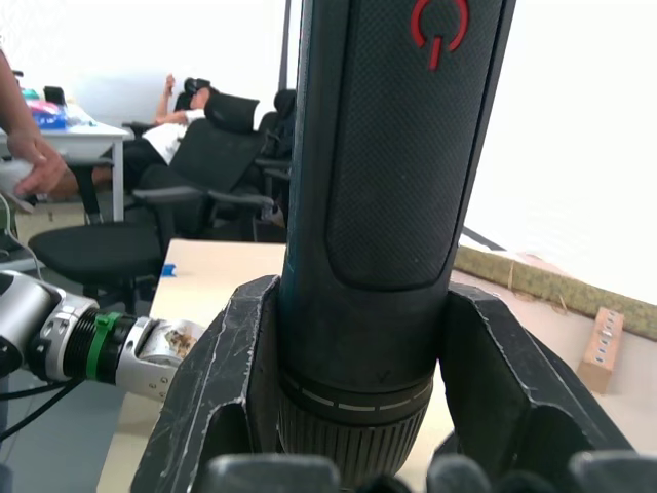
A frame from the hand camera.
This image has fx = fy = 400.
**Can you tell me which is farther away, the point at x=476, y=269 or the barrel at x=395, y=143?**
the point at x=476, y=269

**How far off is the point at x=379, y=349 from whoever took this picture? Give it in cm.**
about 7.8 cm

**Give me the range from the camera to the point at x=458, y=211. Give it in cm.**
about 7.2 cm

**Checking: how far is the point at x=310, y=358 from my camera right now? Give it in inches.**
about 3.2 in

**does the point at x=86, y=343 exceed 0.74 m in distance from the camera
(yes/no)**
no

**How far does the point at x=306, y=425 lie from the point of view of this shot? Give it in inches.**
about 3.4 in

